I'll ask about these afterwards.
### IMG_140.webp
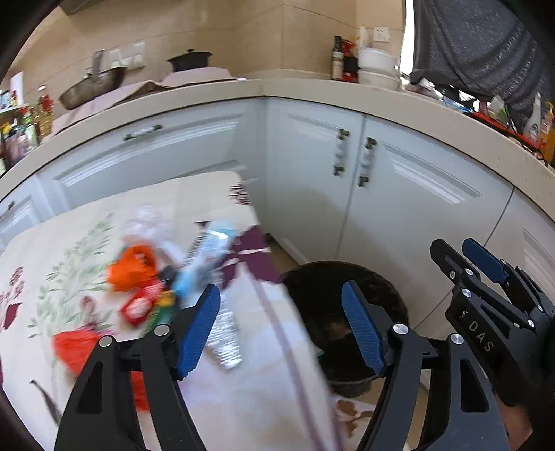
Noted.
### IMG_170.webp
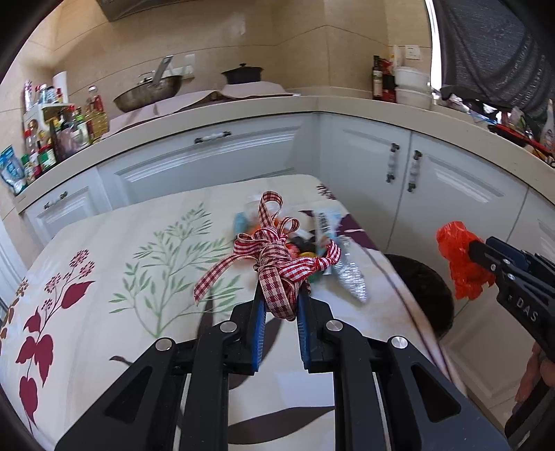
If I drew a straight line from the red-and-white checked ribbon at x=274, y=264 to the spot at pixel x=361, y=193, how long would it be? About 66.3 centimetres, straight-line.
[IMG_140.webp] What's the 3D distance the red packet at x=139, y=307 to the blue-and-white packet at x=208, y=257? About 7.9 centimetres, straight-line.
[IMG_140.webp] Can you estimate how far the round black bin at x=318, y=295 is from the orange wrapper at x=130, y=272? It's about 39.1 centimetres.
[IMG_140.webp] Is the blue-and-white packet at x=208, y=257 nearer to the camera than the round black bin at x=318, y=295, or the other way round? The blue-and-white packet.
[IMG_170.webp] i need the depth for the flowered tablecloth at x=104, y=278 23.0 centimetres or so.
